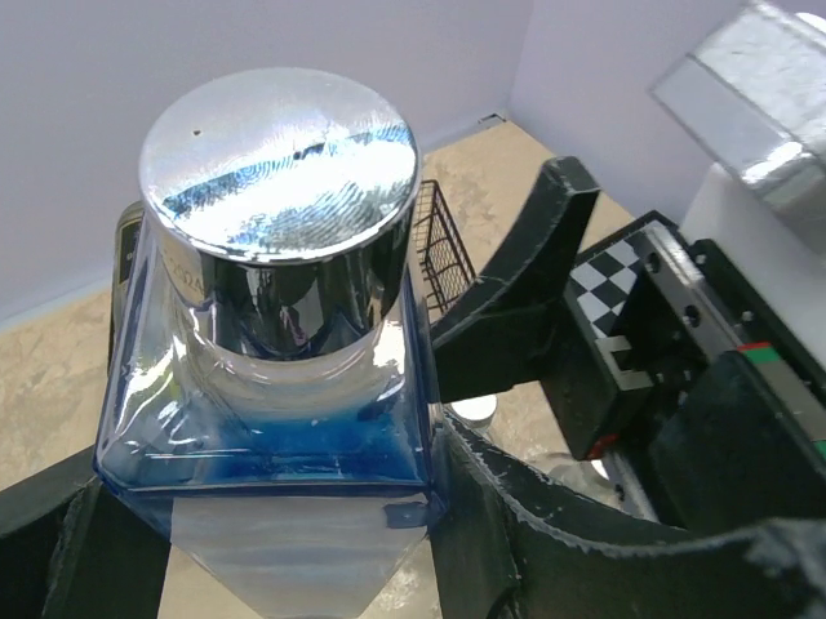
1. Measure the width of the chrome cap at (280, 164) from the image.
2.6 cm
